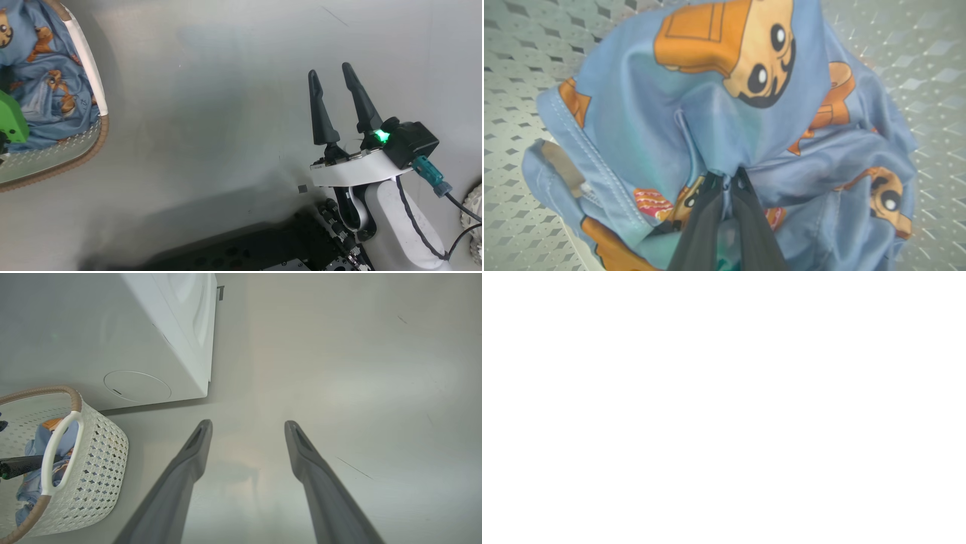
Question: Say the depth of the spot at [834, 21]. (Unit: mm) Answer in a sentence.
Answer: The depth is 155 mm.

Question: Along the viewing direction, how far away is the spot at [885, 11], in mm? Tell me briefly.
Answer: Maybe 165 mm.

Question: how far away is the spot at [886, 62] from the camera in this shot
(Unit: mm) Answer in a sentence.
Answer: The spot at [886, 62] sits about 180 mm away.

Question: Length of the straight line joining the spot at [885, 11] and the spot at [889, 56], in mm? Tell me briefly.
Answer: Best guess: 43 mm.

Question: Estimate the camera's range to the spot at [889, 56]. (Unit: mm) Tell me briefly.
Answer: Maybe 178 mm.

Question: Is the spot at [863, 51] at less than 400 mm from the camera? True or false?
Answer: True

